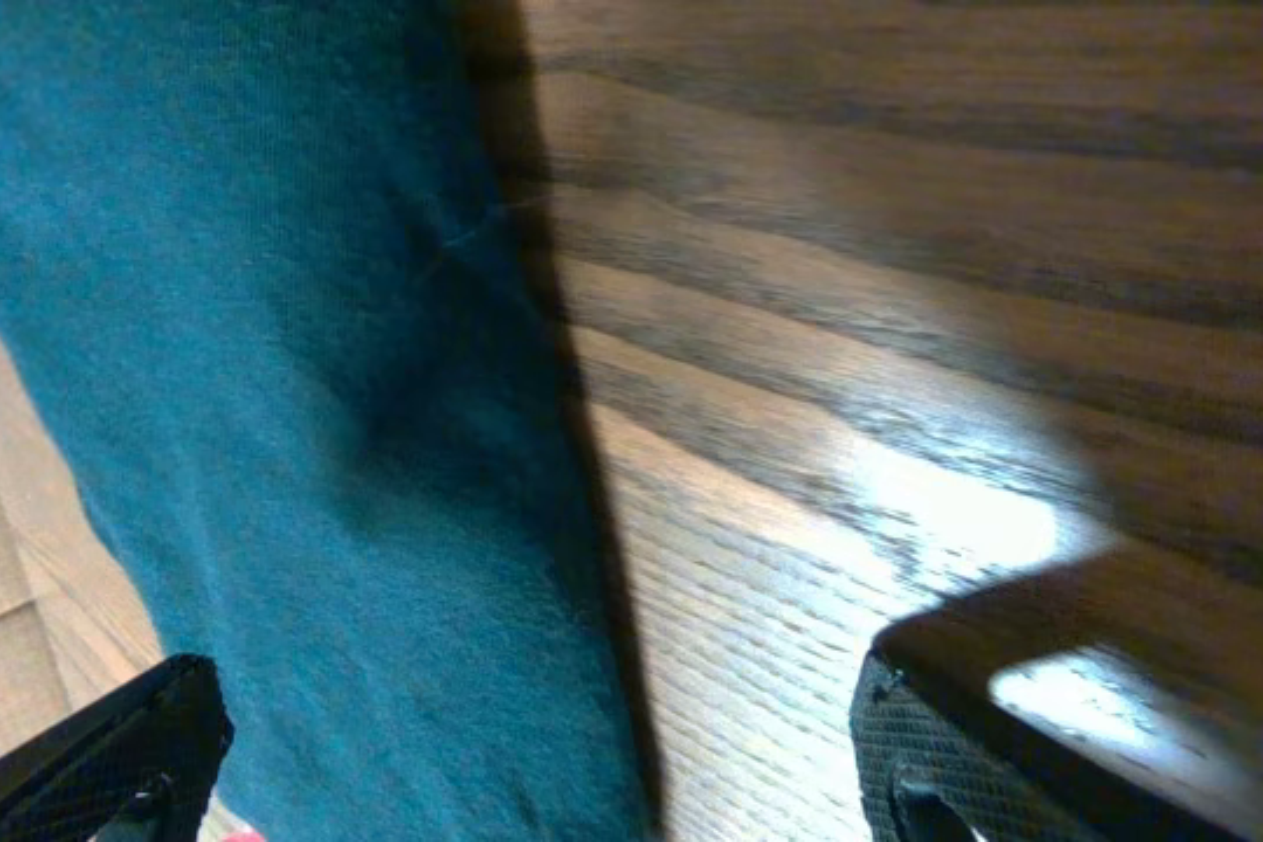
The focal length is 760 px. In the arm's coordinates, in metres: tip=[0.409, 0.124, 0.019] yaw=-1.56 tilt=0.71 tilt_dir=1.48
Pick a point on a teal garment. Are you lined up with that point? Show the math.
Teal garment: pixel (202, 281)
Going straight down, the gripper lands at: (598, 625)
Error right in the image: about -0.055 m
Error up in the image: about 0.045 m
Image right, in the arm's axes = (cos(yaw), sin(yaw)) = (cos(-1.56), sin(-1.56)) = (0.011, -1.000)
Image up, in the arm's axes = (-sin(yaw), cos(yaw)) = (1.000, 0.011)
Move = error right * image right + error up * image up = -0.055 * (0.011, -1.000) + 0.045 * (1.000, 0.011) = (0.044, 0.055) m
New position = tip + move = (0.409, 0.124) + (0.044, 0.055) = (0.453, 0.179) m
Distance to move = sqrt(0.044^2 + 0.055^2) = 0.070 m
Lined up (within 0.02 m)? 0.070 >= 0.02, so no
